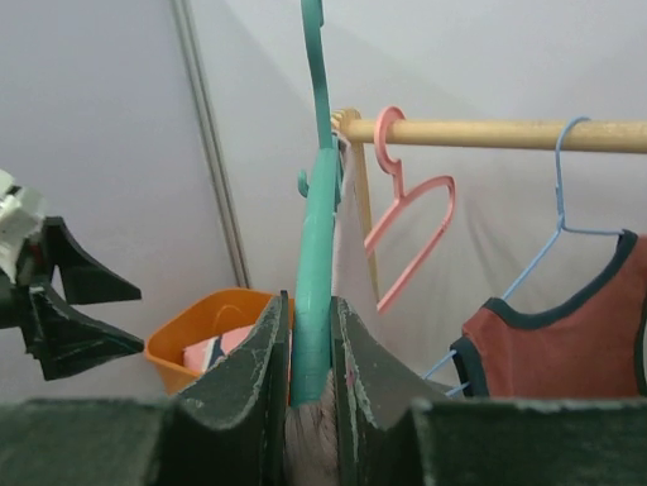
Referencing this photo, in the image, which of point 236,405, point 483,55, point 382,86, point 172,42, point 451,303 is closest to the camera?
point 236,405

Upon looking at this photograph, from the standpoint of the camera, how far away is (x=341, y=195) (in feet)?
0.630

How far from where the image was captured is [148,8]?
3.184ft

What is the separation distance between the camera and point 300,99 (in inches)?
37.32

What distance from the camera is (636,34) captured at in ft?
1.972

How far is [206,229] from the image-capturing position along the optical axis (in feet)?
3.804

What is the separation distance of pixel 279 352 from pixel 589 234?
0.743 metres

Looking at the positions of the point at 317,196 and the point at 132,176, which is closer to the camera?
the point at 317,196

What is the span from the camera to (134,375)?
104.7 centimetres

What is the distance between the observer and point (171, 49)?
102.3cm

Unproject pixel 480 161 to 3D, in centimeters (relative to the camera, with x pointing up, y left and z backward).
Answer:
(12.9, -24.9, -78.3)

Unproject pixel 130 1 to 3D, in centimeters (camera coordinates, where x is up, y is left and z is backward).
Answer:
(46.6, 37.3, -94.0)

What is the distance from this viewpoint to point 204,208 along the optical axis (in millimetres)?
1145

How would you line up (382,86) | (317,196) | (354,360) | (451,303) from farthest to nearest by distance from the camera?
(451,303) → (382,86) → (317,196) → (354,360)

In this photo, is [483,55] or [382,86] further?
[382,86]

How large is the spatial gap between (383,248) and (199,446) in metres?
0.934

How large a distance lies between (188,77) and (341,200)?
990 millimetres

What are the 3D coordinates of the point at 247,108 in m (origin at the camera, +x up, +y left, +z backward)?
(0.284, 0.162, -1.038)

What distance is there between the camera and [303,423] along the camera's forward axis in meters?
0.114

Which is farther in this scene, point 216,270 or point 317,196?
point 216,270

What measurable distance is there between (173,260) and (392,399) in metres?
1.078

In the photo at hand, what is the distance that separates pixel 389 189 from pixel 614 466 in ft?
2.907

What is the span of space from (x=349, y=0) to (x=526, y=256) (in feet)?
1.661
